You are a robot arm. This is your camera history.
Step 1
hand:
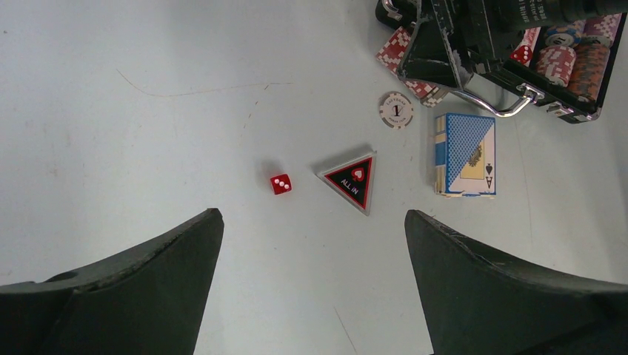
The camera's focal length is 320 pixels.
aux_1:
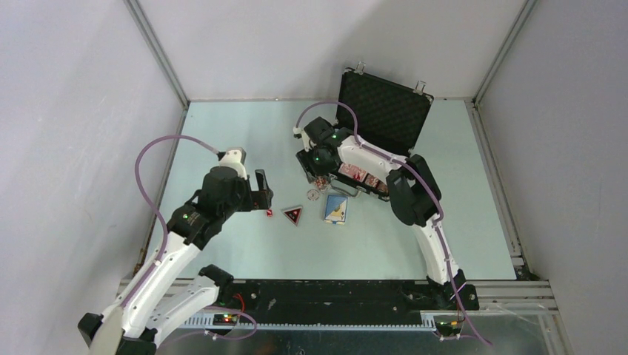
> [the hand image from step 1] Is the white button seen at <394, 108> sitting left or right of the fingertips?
Right.
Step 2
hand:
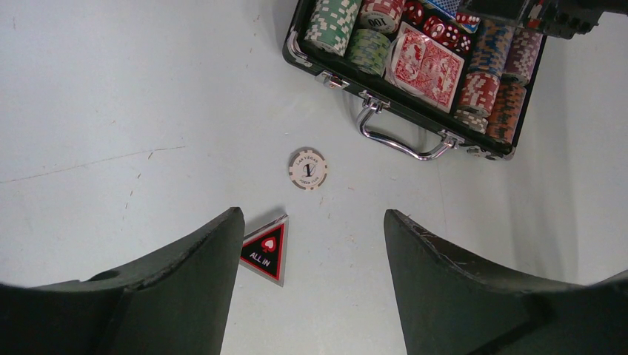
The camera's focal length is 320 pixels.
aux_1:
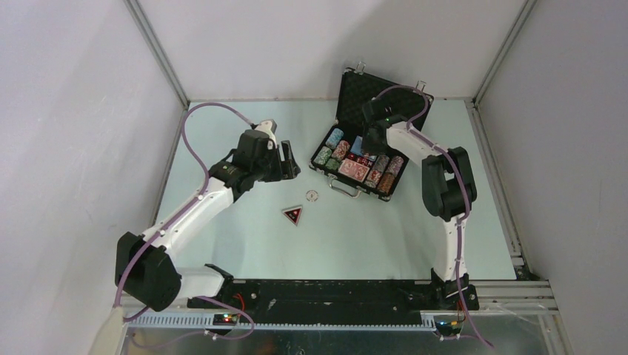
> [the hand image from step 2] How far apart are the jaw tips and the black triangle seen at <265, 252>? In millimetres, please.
Around 168 millimetres.
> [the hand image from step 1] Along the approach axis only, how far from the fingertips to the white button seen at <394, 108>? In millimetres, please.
Around 203 millimetres.
